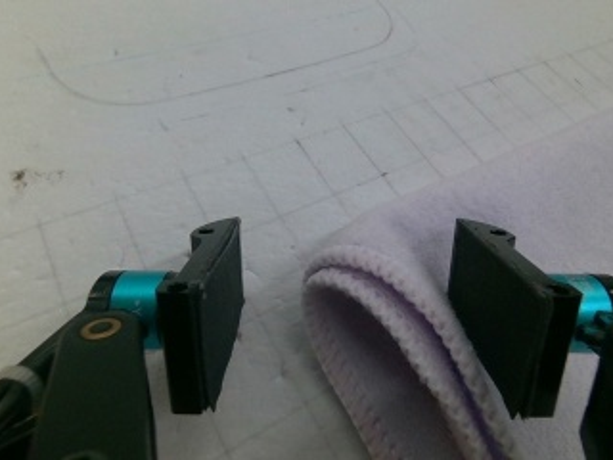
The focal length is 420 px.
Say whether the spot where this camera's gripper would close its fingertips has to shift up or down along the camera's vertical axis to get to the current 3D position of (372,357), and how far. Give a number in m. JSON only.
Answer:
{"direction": "down", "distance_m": 0.020}

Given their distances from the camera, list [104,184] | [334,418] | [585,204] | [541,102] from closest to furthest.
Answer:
[334,418], [104,184], [585,204], [541,102]

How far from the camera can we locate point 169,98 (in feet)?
0.452

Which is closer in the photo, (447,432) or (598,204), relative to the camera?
(447,432)

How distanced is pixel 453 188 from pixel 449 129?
4.1cm

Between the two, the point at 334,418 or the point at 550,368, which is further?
the point at 334,418

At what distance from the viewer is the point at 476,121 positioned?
0.527 ft

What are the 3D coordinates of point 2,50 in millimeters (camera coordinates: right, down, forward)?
(-101, -59, 136)

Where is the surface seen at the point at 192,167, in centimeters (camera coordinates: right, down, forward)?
(-3.4, -1.9, 12.5)

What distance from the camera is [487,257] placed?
0.274 feet

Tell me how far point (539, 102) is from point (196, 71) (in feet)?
0.463

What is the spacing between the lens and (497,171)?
5.36 inches

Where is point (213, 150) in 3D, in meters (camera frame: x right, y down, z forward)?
(-0.029, -0.025, 0.130)

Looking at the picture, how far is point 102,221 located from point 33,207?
18 millimetres

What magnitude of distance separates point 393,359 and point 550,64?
179mm

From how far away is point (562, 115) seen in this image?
0.568 ft

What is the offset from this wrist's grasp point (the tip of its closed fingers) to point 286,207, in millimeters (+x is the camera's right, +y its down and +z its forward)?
(-16, -13, 11)

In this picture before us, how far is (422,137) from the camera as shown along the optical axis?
0.150 m

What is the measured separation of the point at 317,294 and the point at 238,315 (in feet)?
0.073

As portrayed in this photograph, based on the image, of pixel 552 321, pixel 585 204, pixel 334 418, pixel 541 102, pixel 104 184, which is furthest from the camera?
pixel 541 102

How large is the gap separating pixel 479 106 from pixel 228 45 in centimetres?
10.2

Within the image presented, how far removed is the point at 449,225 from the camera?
0.375 ft

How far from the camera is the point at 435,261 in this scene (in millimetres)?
103

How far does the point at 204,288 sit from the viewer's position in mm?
65

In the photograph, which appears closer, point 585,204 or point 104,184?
point 104,184

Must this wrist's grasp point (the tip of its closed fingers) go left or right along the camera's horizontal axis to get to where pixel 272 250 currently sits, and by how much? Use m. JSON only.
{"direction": "left", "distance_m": 0.020}

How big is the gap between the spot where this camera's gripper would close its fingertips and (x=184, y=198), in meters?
0.048
